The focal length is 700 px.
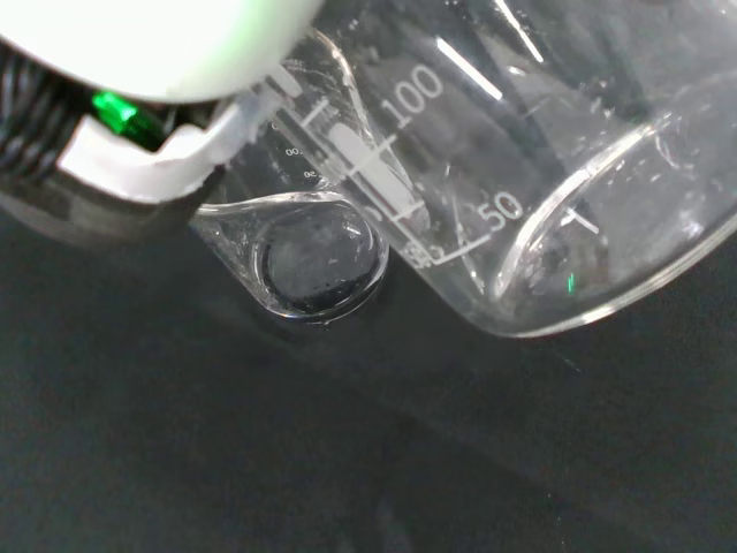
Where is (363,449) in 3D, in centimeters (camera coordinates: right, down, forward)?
(-0.3, 6.7, 27.3)

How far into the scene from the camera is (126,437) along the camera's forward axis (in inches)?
11.58

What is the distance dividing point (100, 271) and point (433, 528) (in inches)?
7.59

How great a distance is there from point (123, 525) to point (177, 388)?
0.185ft

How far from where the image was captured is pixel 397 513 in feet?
0.85

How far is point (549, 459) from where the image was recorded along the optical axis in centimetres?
25.8

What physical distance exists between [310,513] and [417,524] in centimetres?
4.1

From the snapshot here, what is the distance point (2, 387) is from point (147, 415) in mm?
73

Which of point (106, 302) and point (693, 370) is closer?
point (693, 370)

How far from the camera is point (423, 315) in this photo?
0.29 m

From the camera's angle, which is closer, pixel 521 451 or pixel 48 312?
pixel 521 451

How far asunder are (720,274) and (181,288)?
0.742ft

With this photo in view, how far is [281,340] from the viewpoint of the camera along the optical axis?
0.983 ft

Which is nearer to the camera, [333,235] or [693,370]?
[693,370]

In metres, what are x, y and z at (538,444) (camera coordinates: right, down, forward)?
(0.061, 0.062, 0.261)

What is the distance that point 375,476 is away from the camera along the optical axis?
0.877 feet

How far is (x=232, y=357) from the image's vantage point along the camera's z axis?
0.987 feet

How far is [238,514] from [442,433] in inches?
3.31

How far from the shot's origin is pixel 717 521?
239 mm

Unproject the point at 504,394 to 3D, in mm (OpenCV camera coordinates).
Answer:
(51, 45, 271)

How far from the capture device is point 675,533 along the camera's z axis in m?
0.24
